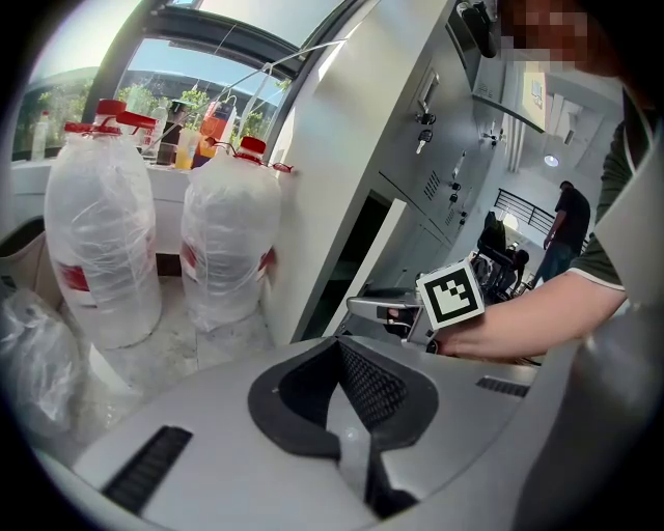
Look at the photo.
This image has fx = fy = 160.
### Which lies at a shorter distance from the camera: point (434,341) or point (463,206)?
Point (434,341), it seems.

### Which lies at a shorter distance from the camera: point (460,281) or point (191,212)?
Point (460,281), it seems.

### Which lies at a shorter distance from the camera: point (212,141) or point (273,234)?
Point (212,141), it seems.

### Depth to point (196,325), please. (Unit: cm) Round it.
Roughly 36 cm.

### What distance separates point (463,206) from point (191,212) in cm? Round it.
approx 94 cm

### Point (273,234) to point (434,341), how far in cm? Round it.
It's about 43 cm.

